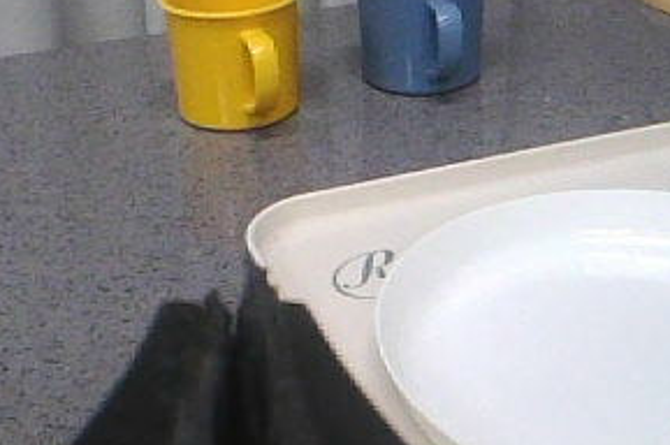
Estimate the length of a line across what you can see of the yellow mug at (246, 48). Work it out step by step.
Actual span ≈ 6.8 cm
Endpoints: (172, 48), (300, 48)
Span in pixels = 300 - 172 = 128 px
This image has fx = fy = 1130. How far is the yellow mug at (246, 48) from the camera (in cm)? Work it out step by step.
Depth = focal length × actual span / span in pixels = 1130 × 6.8 / 128 = 60.0 cm
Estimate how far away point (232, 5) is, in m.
0.636
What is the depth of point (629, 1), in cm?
75.7
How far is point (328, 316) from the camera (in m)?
0.437
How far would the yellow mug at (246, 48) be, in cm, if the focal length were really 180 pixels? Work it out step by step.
Depth = focal length × actual span / span in pixels = 180 × 6.8 / 128 = 9.6 cm
